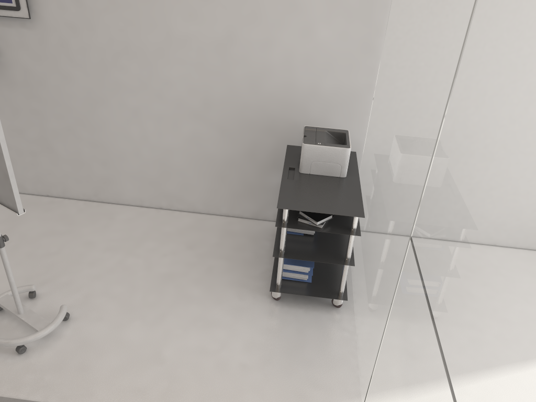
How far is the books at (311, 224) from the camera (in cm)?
316.6
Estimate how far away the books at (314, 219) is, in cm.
314.6
